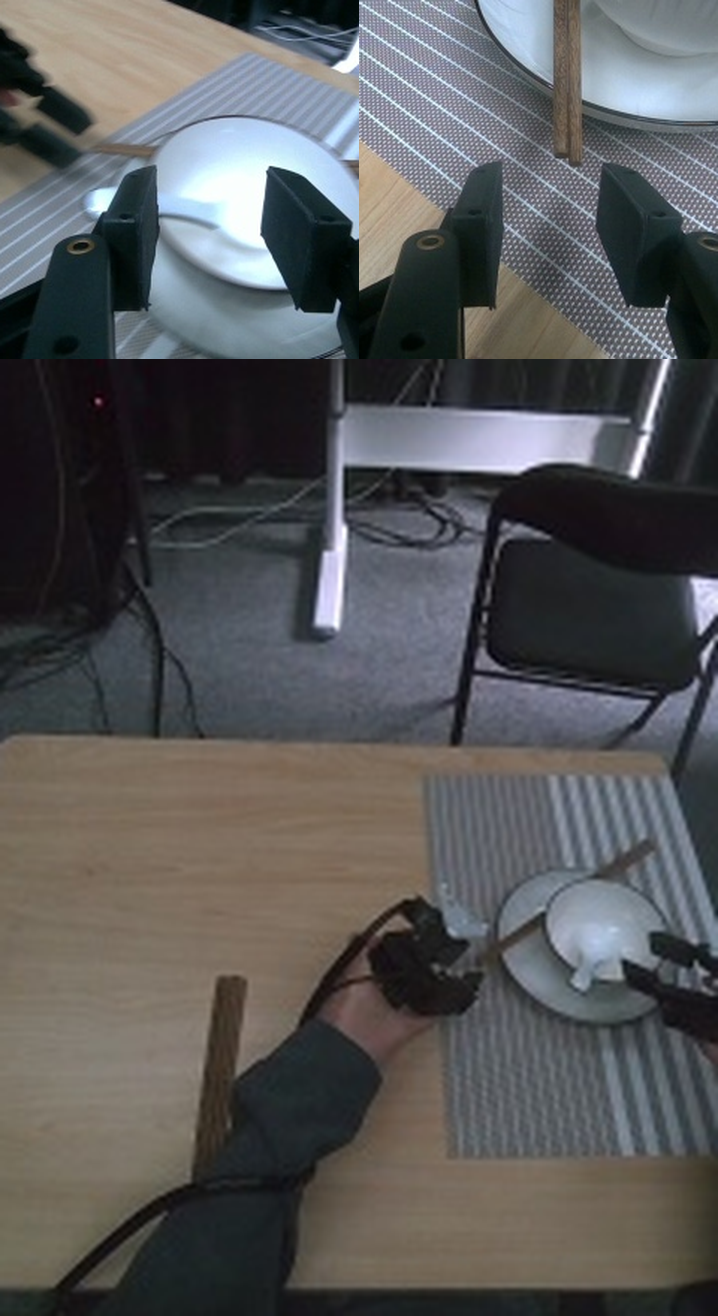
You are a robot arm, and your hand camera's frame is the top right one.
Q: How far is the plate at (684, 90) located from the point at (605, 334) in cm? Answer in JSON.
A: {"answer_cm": 11}
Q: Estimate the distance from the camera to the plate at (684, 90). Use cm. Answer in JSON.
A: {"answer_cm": 15}
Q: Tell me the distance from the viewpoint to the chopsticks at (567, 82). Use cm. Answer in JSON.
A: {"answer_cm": 10}
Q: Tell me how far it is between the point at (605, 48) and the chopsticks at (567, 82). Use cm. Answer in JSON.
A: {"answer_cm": 8}
